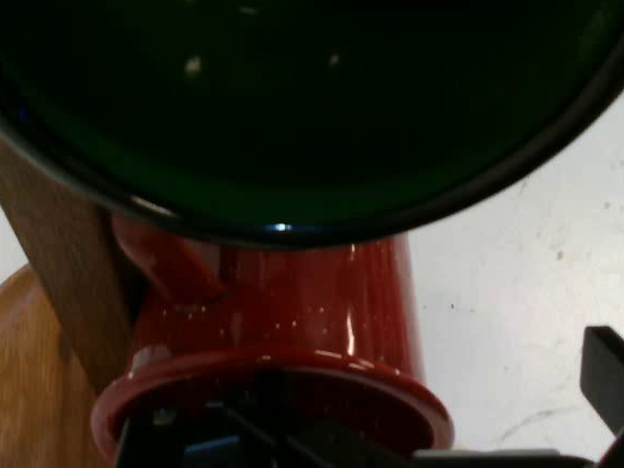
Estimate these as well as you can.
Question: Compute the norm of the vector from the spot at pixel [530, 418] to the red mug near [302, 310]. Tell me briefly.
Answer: Straight line: 16.6 centimeters.

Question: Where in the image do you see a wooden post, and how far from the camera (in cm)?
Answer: [65, 290], 18.6 centimeters

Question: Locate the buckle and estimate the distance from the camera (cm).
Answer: I don't see any buckle in this image.

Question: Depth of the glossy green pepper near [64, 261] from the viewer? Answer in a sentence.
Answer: This photo doesn't show any glossy green pepper.

